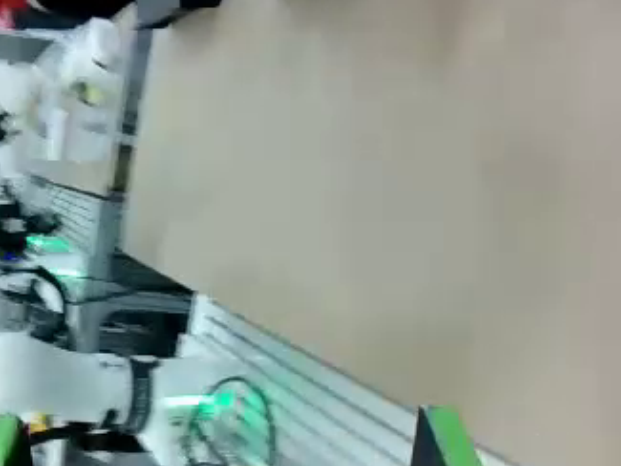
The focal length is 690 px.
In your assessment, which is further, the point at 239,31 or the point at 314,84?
the point at 239,31

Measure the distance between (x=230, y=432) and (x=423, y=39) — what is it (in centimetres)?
71.1

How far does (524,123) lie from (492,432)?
201 millimetres

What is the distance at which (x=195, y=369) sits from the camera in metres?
1.096

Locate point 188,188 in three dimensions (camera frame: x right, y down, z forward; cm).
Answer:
(-17.2, -6.4, 96.4)

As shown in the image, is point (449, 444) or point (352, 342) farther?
point (352, 342)

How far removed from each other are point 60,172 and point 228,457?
70.40 inches

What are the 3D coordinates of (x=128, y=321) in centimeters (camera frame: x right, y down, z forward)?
(-57.7, 28.6, 214.2)

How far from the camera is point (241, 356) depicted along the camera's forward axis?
3.446 ft

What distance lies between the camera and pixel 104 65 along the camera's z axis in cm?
216.3

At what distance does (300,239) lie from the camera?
674 millimetres

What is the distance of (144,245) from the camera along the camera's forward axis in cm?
110.3

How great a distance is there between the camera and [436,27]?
531mm

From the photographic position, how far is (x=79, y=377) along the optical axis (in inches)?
38.26

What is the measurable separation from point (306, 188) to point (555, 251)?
316mm

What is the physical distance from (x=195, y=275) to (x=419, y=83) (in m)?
0.458

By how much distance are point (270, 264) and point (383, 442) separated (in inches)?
9.12

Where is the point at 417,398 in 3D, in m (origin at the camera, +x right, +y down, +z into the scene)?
(0.081, 0.120, 0.495)

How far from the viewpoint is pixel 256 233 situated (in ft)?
2.481

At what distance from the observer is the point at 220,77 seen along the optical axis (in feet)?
3.000

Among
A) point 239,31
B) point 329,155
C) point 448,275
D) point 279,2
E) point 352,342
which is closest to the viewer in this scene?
point 448,275

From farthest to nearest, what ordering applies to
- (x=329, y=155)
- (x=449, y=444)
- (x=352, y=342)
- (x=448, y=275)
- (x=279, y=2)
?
(x=279, y=2) > (x=329, y=155) > (x=352, y=342) > (x=448, y=275) > (x=449, y=444)

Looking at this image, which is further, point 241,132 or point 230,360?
point 230,360
